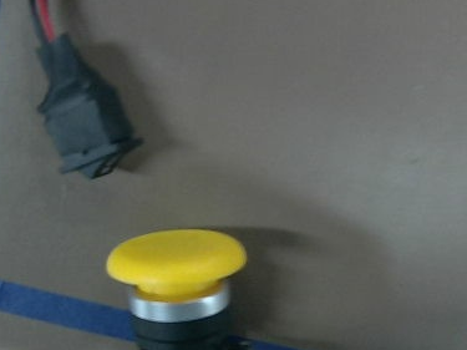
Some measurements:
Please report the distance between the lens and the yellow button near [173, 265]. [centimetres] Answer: 15
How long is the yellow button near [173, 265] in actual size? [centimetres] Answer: 4
